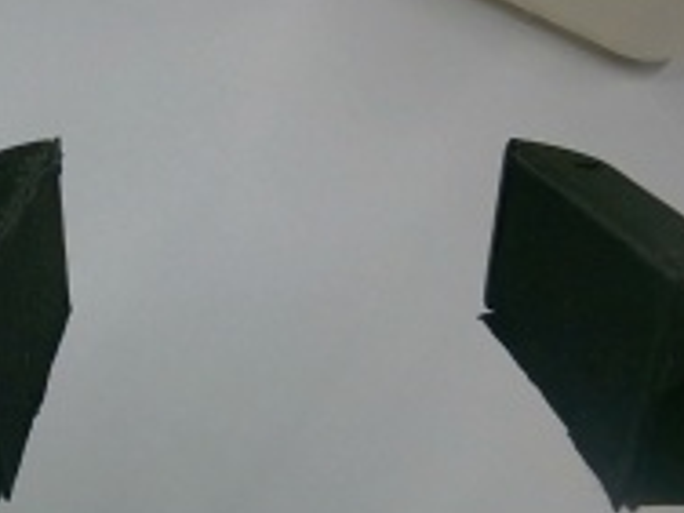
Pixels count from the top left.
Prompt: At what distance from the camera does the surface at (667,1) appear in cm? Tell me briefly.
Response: 33.9 cm or so.

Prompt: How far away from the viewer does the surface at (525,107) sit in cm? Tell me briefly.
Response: The surface at (525,107) sits about 34.1 cm away.

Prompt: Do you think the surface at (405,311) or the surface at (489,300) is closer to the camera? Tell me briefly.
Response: The surface at (489,300), by the look of it.

